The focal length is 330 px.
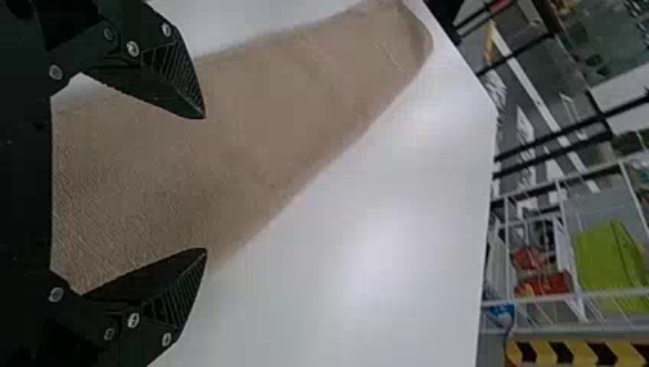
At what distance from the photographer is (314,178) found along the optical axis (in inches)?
15.83

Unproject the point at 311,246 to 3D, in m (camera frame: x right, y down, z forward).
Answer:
(-0.020, 0.072, 0.369)

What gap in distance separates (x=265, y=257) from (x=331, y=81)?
0.893ft

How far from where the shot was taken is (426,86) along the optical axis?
70.7 centimetres

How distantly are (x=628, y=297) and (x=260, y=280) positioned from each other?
159.3cm

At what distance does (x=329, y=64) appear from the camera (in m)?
0.489

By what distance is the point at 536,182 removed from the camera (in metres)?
3.674

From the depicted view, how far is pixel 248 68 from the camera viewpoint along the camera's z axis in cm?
38.5

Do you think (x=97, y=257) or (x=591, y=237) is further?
(x=591, y=237)

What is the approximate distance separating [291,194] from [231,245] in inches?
3.51

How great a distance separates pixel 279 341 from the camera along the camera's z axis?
0.307 meters

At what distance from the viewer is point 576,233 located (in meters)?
1.556

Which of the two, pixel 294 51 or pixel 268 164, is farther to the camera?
pixel 294 51

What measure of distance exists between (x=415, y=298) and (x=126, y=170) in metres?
0.370

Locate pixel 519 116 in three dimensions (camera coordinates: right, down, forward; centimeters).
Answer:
(243.5, -83.5, 422.8)

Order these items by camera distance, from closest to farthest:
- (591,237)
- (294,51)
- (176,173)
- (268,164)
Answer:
(176,173) < (268,164) < (294,51) < (591,237)

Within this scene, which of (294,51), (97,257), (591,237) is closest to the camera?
(97,257)

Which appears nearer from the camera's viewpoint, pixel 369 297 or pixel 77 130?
pixel 77 130

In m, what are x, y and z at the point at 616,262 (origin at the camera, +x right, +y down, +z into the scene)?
(1.150, 0.322, 1.322)

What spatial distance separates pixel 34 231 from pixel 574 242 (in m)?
1.902

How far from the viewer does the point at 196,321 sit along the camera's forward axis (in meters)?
0.270

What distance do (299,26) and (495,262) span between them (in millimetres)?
2026

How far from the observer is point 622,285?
1.251 meters
